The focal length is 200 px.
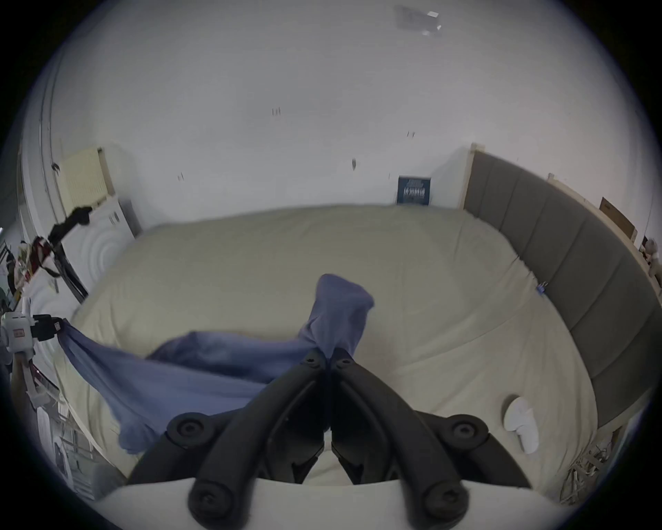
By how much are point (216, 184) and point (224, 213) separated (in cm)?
17.8

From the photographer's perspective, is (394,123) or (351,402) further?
(394,123)

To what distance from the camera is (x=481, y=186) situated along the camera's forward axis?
664mm

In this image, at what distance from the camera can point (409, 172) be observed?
854 mm

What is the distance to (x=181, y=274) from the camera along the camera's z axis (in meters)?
0.558

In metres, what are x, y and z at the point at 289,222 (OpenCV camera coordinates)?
(-0.172, -0.178, 0.785)

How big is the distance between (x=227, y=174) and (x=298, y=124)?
452 millimetres

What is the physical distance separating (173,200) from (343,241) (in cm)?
112.7

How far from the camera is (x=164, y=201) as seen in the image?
3.061ft

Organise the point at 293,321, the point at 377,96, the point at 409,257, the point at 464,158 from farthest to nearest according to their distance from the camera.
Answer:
the point at 464,158 → the point at 377,96 → the point at 409,257 → the point at 293,321

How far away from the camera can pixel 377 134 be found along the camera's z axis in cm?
75.0

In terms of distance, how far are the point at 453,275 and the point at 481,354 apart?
0.764 feet

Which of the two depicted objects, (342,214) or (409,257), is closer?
(409,257)

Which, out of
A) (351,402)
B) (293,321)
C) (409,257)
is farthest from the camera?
(409,257)

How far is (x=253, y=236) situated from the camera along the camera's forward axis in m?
0.714

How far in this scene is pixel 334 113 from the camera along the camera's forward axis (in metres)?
0.697

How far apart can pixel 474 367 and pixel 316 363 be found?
37.9 cm

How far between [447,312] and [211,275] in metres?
0.664

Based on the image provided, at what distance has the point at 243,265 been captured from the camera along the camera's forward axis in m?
0.575

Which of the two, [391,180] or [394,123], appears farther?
[391,180]

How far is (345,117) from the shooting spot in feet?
2.321

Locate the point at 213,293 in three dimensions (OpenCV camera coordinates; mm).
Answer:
(-332, 80, 484)

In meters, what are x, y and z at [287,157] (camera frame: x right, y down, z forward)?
(-0.210, -0.512, 0.827)
